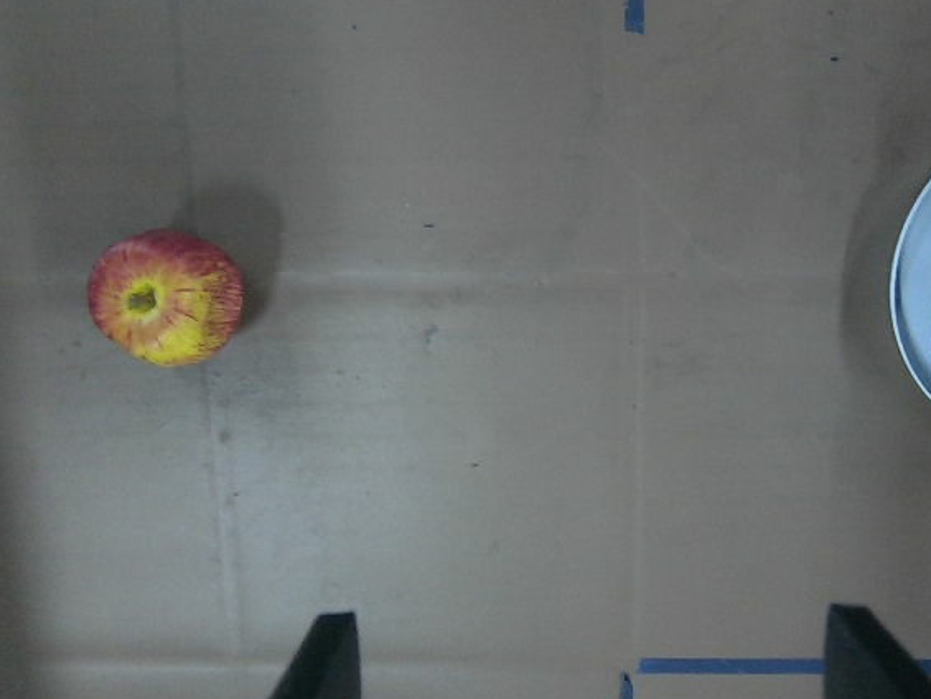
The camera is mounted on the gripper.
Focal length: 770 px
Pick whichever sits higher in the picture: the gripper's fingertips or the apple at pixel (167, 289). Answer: the apple at pixel (167, 289)
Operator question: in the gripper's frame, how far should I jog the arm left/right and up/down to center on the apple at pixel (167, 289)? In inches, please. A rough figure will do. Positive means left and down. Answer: (8, -3)
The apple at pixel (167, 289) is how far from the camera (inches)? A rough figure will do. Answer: 15
